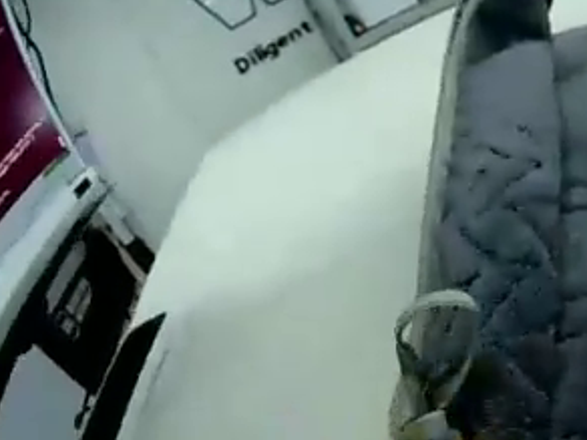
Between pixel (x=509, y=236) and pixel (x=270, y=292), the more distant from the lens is pixel (x=270, y=292).
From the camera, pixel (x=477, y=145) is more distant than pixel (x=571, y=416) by 0.089 metres.
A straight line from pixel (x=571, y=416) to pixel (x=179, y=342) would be 0.284 metres long.
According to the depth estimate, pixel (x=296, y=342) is 0.217 metres from the camera.
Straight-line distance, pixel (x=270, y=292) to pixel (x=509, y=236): 0.184 metres.
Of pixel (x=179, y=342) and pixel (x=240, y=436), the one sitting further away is pixel (x=179, y=342).
